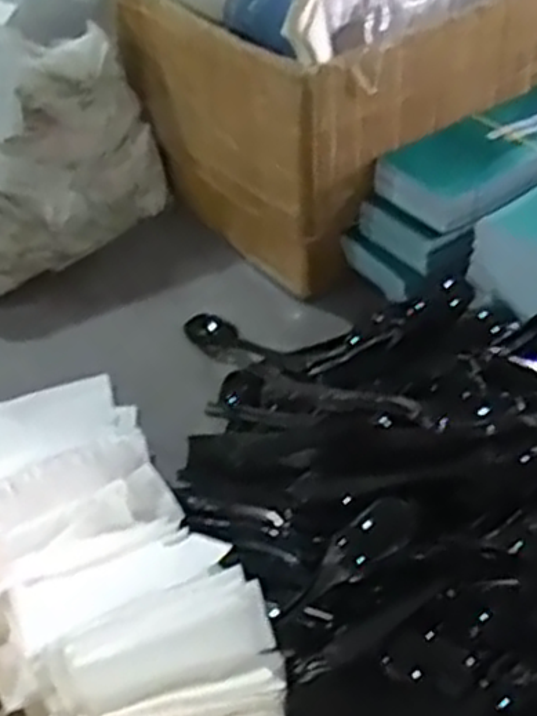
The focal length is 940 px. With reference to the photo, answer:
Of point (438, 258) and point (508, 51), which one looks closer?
point (438, 258)

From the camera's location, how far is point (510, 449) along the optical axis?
54.4cm

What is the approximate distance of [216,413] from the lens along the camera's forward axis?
687mm

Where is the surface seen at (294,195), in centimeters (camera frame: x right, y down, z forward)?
(2.1, -13.0, 74.8)

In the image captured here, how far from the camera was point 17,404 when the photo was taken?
0.706 m

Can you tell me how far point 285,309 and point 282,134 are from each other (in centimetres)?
17.1

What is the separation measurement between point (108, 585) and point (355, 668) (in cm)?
14.9

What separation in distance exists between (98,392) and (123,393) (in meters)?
0.020

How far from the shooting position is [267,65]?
2.256ft

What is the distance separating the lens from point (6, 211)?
80.8cm

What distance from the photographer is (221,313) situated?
31.74 inches

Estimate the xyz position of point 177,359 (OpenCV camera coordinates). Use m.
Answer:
(-0.074, 0.001, 0.768)

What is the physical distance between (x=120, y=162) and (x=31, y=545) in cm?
41.5

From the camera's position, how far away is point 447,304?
0.705 metres

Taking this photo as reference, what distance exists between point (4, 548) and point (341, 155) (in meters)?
0.383

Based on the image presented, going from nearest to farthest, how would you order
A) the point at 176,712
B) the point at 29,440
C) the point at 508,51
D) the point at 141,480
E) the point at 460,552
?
the point at 176,712 → the point at 460,552 → the point at 141,480 → the point at 29,440 → the point at 508,51

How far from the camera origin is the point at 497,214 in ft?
2.371

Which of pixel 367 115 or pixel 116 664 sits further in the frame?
pixel 367 115

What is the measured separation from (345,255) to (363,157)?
0.090 metres

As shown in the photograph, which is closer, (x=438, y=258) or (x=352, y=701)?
(x=352, y=701)

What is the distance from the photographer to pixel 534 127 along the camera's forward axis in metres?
0.773

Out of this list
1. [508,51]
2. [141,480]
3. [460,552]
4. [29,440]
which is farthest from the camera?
[508,51]

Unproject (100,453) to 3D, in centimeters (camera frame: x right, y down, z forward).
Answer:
(-10.9, 6.2, 61.0)
